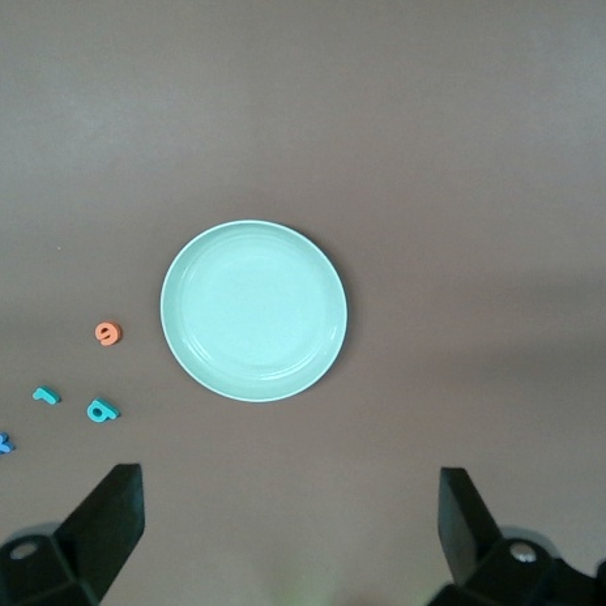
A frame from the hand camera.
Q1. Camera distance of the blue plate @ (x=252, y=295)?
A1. 0.551 m

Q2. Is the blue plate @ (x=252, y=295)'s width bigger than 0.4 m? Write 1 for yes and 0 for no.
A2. 0

